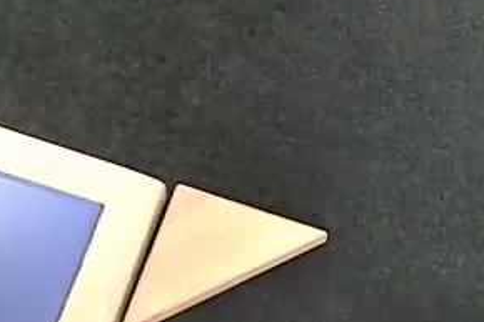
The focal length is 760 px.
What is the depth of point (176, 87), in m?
0.181
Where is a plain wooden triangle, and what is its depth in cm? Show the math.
Pixel: (216, 252)
Edge pixels: (176, 185), (226, 289)
Size in pixels = sqrt((226 - 176)^2 + (289 - 185)^2) = 115 px
Physical size: about 2.6 cm
Depth = focal length * physical size / size in pixels = 760 * 2.6 / 115 = 17.2 cm
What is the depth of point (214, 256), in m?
0.166
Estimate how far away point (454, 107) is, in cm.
19.3
